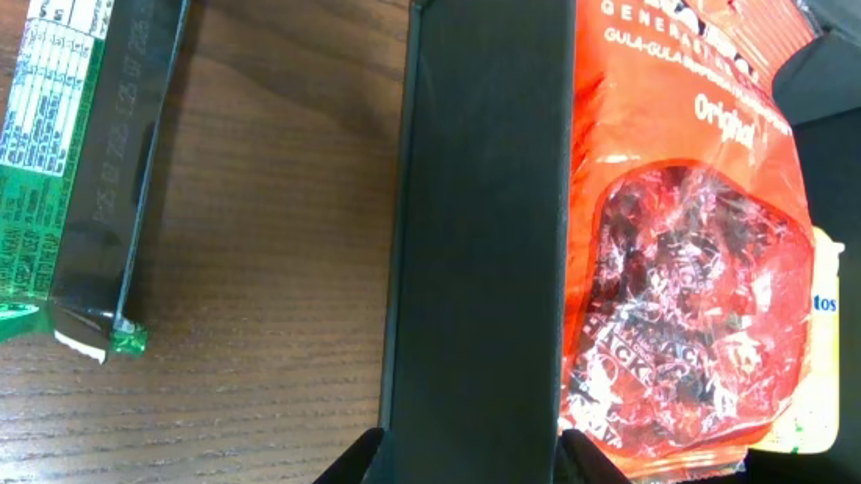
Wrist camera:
How close are the fingertips to the long snack bar packet at pixel 50,246, distance-wise?
Answer:
4 inches, roughly.
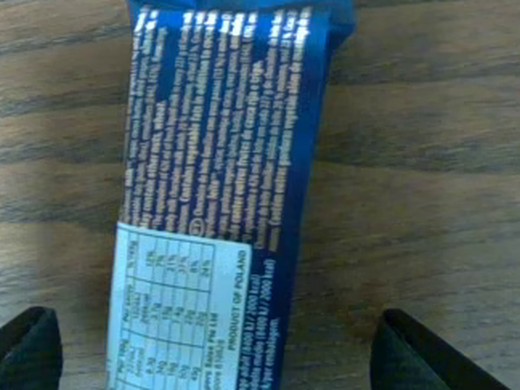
How close are the fingertips to the long snack bar packet, distance-wise?
Answer:
2 inches, roughly.
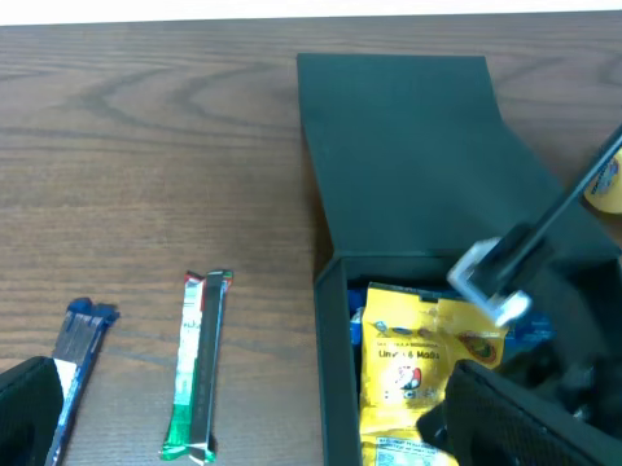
How close are the fingertips to the yellow packet, distance-wise?
Answer:
9 inches, roughly.
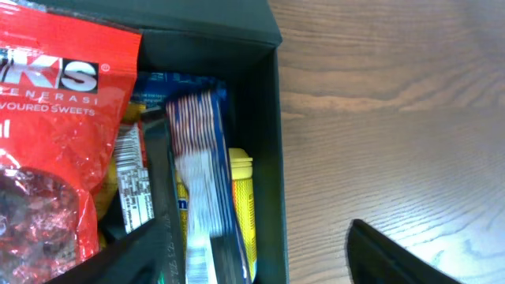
How close are the fingertips to the red bag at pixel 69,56, distance-wise?
Answer:
5 inches, roughly.
